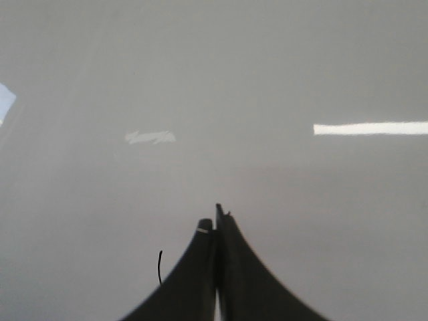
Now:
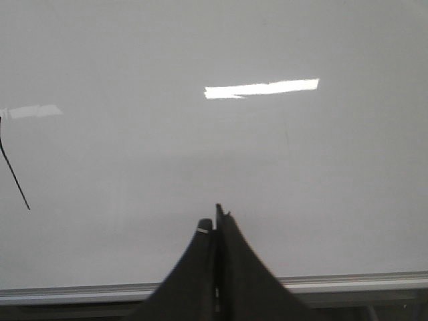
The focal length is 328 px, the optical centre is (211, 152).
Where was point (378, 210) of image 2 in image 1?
out of view
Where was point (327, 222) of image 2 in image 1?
out of view
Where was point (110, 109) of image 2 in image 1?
hidden
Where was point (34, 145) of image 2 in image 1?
hidden
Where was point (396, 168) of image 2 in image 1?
out of view
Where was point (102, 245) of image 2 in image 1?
out of view
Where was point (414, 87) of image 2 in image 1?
out of view
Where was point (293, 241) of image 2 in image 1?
out of view
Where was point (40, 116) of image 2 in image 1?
hidden
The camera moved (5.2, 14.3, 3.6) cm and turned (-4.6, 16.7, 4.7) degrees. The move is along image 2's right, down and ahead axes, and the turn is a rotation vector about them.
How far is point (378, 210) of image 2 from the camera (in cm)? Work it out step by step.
Same point in image 1: out of view, so can't triangulate
Depth by eye ≈ 35.3 cm
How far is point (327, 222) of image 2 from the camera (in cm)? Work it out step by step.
Same point in image 1: out of view, so can't triangulate
Depth by eye ≈ 35.7 cm
